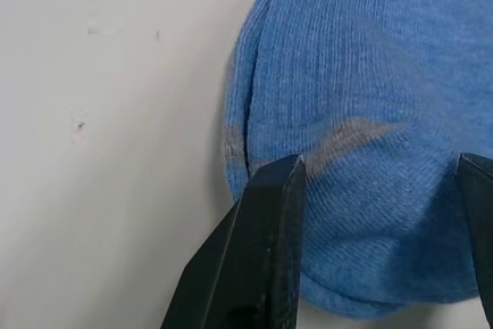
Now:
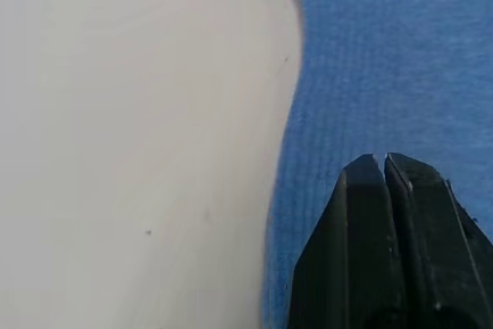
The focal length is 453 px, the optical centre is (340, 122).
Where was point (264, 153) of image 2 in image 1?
out of view
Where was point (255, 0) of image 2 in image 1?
out of view
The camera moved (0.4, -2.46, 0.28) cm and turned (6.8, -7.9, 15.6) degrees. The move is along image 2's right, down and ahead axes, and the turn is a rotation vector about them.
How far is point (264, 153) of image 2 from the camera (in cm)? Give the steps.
In image 1: out of view, so can't triangulate
Depth ≈ 14.1 cm
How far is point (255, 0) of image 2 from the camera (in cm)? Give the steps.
In image 1: out of view, so can't triangulate
Depth ≈ 18.9 cm
